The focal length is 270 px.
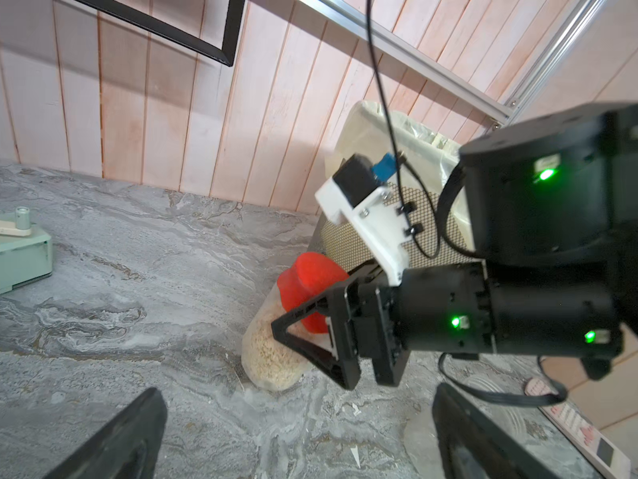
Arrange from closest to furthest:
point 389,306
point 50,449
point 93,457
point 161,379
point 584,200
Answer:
point 93,457
point 584,200
point 389,306
point 50,449
point 161,379

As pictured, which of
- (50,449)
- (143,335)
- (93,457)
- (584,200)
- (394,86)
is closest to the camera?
(93,457)

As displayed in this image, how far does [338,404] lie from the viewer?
33.4cm

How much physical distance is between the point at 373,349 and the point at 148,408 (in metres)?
0.12

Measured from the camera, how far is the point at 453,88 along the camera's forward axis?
653 millimetres

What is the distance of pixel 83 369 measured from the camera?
244mm

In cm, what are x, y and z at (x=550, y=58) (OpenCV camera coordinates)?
(56.3, -41.2, 70.6)

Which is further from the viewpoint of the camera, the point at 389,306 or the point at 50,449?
the point at 50,449

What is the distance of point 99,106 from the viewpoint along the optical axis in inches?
16.94

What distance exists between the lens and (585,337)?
129 mm

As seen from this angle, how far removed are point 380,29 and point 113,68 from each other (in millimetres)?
467

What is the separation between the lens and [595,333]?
0.417 ft

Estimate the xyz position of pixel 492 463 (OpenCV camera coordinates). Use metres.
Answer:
(0.042, 0.051, 0.067)

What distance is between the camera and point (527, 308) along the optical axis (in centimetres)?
13.7

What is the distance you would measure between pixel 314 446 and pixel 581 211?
0.30 metres

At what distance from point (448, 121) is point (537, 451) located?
2.220 feet

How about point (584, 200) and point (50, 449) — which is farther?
point (50, 449)

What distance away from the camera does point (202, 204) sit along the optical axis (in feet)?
1.73

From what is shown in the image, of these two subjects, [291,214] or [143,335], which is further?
[291,214]

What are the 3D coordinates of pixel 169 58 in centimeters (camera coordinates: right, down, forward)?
(-25.1, -28.3, 43.5)

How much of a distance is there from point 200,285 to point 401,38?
0.60 m

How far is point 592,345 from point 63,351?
1.319ft

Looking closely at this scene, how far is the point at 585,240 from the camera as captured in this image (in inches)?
4.42
